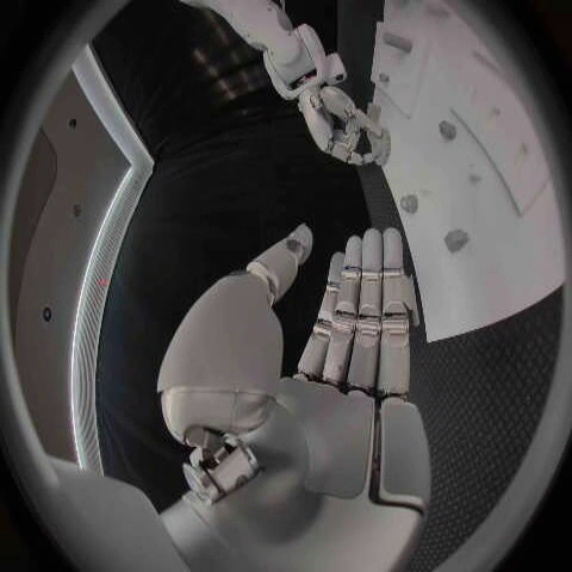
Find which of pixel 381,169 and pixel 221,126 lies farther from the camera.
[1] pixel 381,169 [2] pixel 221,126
[2] pixel 221,126
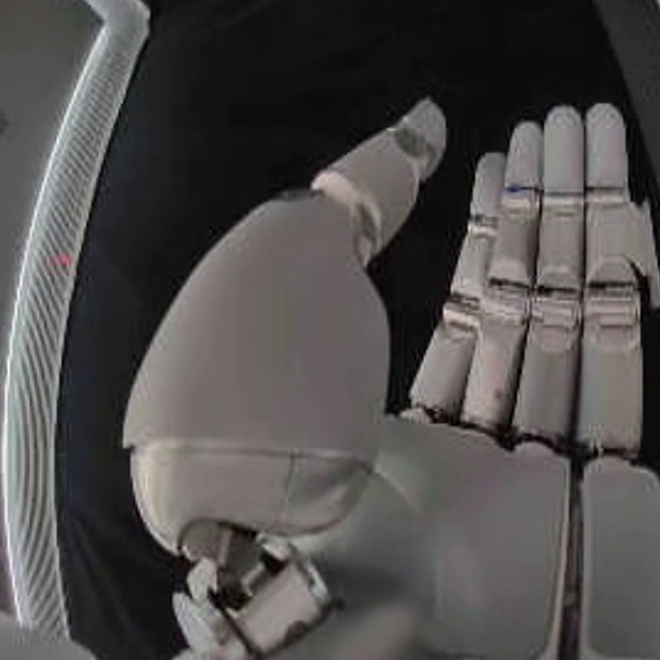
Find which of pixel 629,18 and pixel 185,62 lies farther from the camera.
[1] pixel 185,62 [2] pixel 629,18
[1] pixel 185,62
